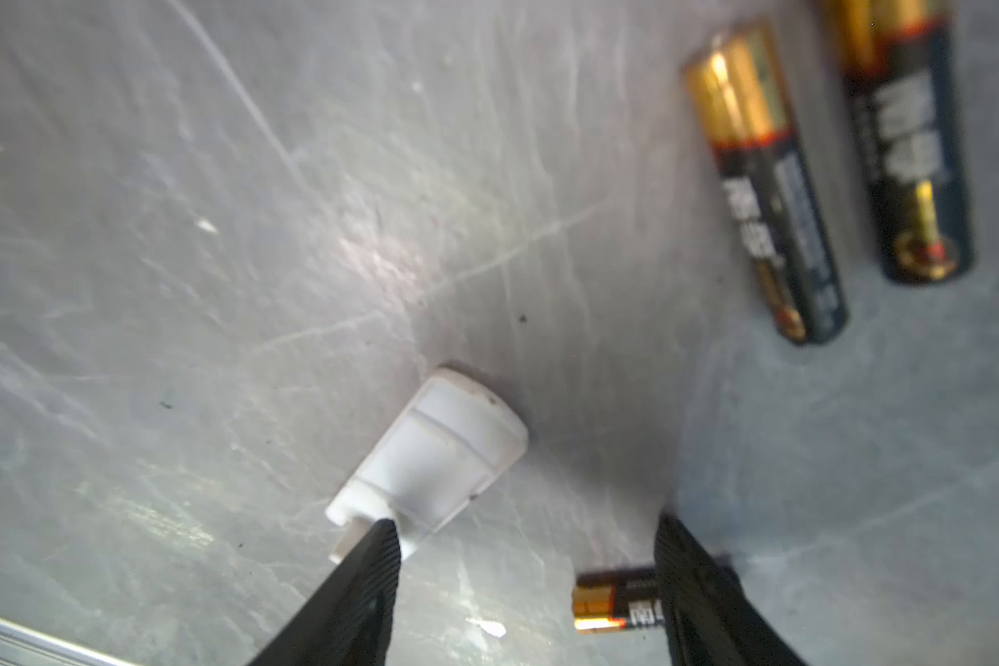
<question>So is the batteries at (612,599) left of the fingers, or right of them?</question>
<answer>right</answer>
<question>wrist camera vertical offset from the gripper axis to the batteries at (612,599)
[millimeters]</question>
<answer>down: 23</answer>
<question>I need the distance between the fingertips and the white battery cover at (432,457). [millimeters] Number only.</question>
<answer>32</answer>
